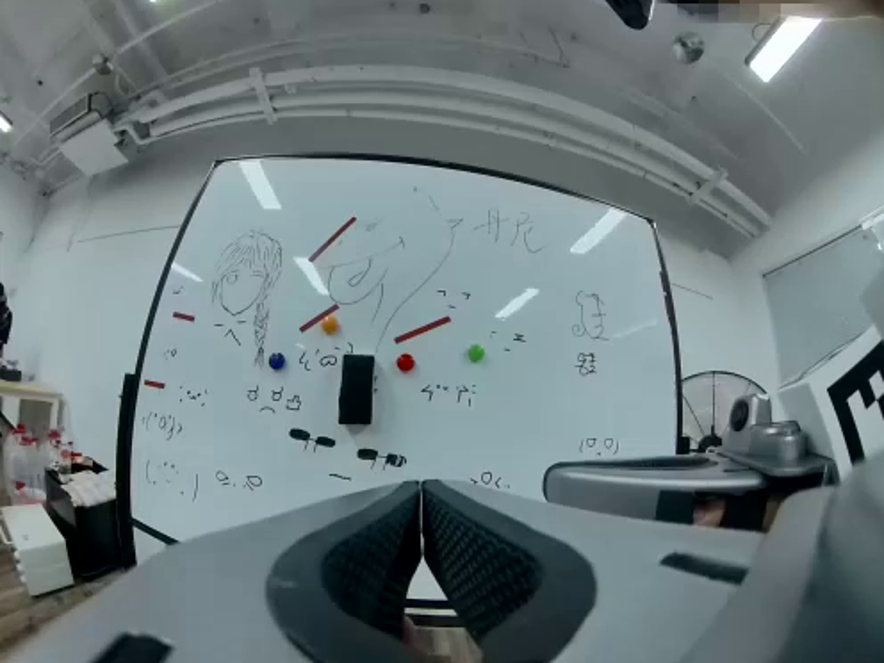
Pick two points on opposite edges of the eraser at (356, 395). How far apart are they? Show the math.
True size: about 10.9 cm
Edge pixels: (356, 355), (356, 425)
Apparent size = 425 - 355 = 70 px
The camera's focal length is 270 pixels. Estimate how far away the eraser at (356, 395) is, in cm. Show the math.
Distance = focal length * true size / apparent size = 270 * 10.9 / 70 = 42.0 cm
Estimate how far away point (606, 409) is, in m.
0.456
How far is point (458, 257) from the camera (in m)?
0.500
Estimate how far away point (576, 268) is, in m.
0.512
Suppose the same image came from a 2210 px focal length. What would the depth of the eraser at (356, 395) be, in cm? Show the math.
Distance = focal length * true size / apparent size = 2210 * 10.9 / 70 = 344.1 cm
